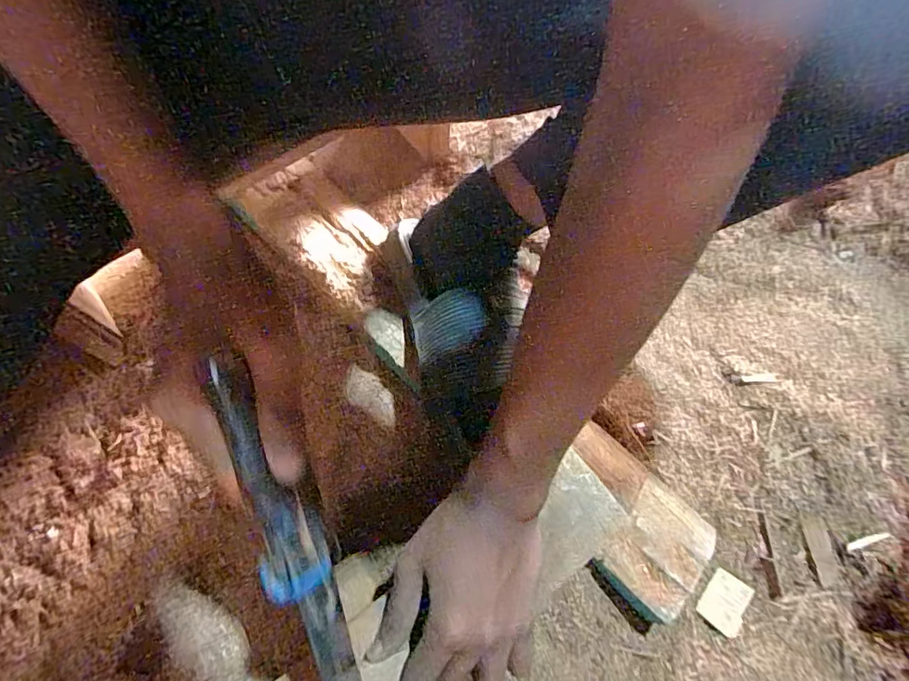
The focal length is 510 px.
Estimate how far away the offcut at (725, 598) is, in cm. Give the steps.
Endpoints: (740, 580), (712, 627)
Actual size ≈ 4.4 cm
Size in the image = √((740 - 712)² + (627 - 580)²) = 55 px
Depth = focal length × actual size / size in the image = 510 × 4.4 / 55 = 40.8 cm
